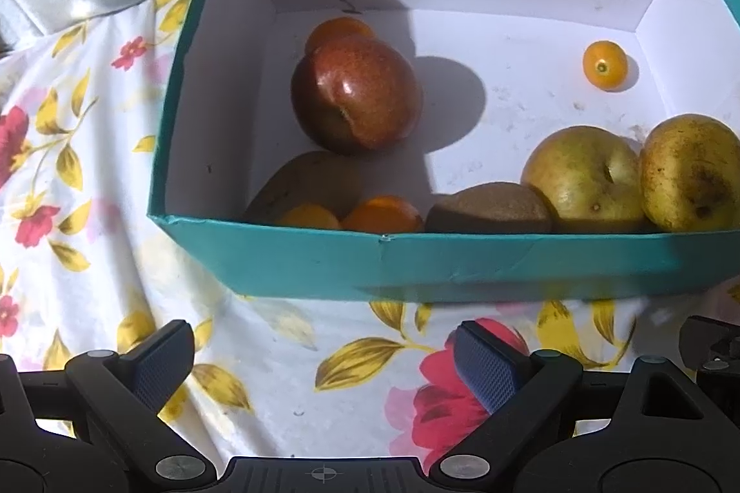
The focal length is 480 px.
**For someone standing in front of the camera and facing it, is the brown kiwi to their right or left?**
left

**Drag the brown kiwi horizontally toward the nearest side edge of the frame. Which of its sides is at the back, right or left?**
left

